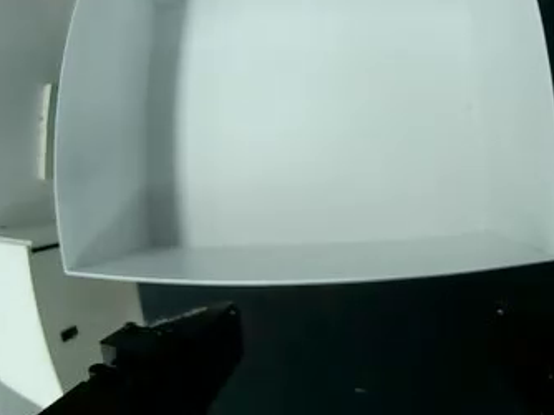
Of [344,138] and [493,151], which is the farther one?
[344,138]

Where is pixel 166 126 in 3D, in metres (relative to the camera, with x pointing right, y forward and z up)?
(-0.128, 0.378, 0.087)

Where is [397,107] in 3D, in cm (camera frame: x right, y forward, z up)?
(11.5, 31.8, 9.9)

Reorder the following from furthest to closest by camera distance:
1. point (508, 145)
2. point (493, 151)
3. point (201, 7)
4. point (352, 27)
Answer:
point (201, 7) → point (352, 27) → point (493, 151) → point (508, 145)

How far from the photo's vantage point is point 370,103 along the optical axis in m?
0.324

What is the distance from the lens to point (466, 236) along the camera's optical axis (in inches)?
11.62

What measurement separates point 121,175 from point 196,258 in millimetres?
123

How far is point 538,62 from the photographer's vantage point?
0.172 m

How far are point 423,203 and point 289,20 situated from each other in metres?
0.238

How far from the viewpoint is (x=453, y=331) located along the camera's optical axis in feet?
1.050

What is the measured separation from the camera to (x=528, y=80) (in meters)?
0.192

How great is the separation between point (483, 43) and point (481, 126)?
0.279ft

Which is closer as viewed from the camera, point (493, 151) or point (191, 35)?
point (493, 151)

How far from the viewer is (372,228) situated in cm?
33.3

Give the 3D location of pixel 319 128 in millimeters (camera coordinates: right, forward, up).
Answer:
(40, 338, 77)

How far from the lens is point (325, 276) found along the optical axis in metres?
0.226

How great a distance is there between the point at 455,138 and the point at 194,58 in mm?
294

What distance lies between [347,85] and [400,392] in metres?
0.338

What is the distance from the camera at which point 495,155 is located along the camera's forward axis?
27.3 centimetres

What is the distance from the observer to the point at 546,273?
29.1cm

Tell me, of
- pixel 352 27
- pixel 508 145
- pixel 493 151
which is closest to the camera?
pixel 508 145

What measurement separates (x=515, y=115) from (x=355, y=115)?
0.153 metres
